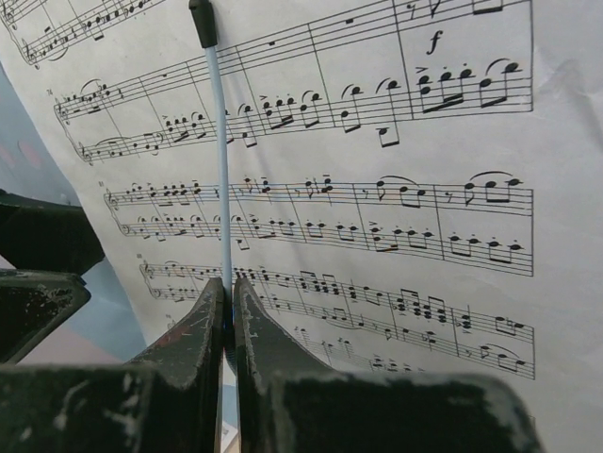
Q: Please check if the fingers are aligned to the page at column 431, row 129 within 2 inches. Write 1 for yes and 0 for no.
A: 0
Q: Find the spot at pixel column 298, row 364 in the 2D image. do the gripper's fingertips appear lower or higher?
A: The gripper's fingertips are higher in the 2D image.
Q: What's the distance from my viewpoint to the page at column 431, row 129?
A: That's 3.9 inches.
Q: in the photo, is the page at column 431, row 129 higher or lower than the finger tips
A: In the photo, the page at column 431, row 129 appears higher than the finger tips.
